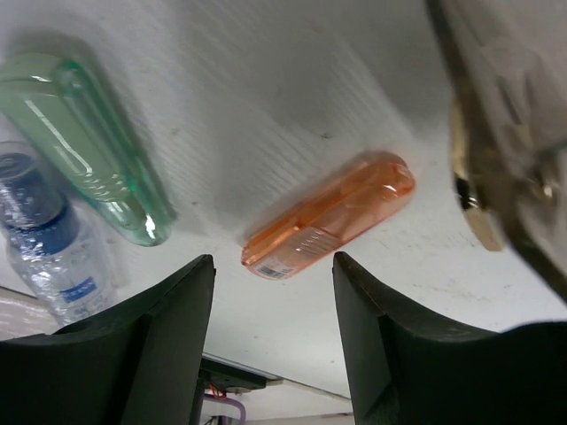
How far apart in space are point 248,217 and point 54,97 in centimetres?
8.1

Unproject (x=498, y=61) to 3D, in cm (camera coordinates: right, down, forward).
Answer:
(5.4, -3.9, 8.8)

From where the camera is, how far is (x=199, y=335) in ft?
0.40

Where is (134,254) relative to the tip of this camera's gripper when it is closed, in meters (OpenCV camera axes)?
(-0.074, 0.002, 0.034)

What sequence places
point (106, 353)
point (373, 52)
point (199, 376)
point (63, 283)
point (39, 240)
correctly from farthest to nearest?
point (199, 376) → point (63, 283) → point (39, 240) → point (373, 52) → point (106, 353)

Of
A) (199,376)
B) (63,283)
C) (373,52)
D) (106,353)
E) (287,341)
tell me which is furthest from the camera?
(199,376)

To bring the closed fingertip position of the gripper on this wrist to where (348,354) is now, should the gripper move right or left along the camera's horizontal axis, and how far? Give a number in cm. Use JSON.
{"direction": "right", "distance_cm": 2.6}

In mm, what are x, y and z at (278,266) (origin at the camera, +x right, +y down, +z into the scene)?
(-3, 23, 155)

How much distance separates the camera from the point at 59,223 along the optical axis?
0.13 meters

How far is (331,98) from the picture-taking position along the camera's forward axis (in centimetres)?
10.0

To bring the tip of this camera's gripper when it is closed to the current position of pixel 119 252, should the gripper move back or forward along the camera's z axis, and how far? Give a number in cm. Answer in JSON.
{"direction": "forward", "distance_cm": 3.3}

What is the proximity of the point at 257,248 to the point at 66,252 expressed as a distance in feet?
0.25

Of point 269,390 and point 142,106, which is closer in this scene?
point 142,106

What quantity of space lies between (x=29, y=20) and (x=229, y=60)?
0.166 feet

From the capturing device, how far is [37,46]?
9.3cm

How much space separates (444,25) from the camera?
0.08 meters

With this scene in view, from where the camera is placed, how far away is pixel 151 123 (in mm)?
112

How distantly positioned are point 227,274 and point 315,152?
10.3cm

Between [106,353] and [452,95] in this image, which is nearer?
[106,353]

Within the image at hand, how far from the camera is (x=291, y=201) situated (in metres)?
0.14

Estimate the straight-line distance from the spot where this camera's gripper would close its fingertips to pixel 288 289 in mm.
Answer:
61

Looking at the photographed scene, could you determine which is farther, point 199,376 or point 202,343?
point 199,376

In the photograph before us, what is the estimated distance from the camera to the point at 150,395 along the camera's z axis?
0.08 metres

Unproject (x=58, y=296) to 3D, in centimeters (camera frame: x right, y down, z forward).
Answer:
(-10.2, 3.6, 15.5)

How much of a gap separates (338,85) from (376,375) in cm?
7.5

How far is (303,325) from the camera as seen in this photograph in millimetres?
253

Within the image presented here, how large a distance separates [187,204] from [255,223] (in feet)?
0.10
